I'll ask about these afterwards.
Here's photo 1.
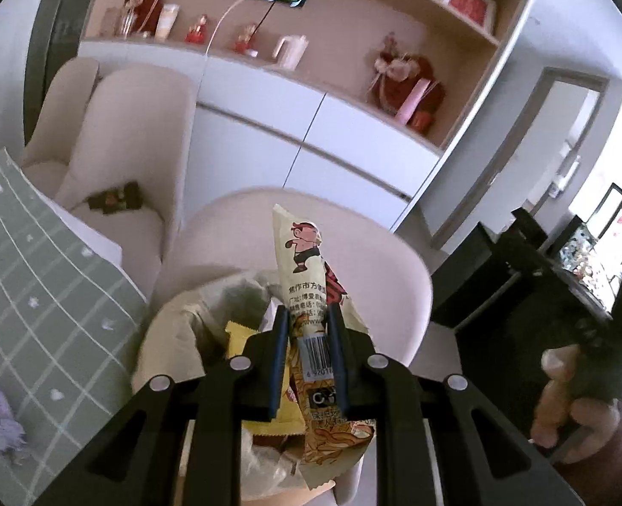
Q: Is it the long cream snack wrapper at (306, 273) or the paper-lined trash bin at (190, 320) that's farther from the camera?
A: the paper-lined trash bin
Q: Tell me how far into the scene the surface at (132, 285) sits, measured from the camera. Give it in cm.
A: 24.6 cm
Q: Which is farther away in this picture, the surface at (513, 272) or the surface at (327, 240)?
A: the surface at (513, 272)
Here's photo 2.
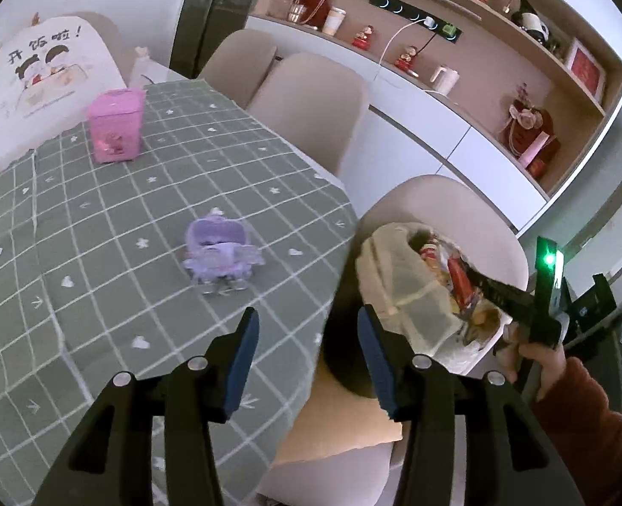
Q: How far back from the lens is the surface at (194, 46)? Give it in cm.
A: 124.8 cm
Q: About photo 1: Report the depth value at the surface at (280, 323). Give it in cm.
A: 10.1 cm
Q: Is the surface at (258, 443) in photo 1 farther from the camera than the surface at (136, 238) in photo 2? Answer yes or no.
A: no
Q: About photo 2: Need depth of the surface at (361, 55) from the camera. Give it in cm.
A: 82.1 cm
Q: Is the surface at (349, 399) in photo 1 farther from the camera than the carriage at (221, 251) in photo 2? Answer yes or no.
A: no
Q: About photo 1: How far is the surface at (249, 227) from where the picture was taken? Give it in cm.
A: 28.0 cm
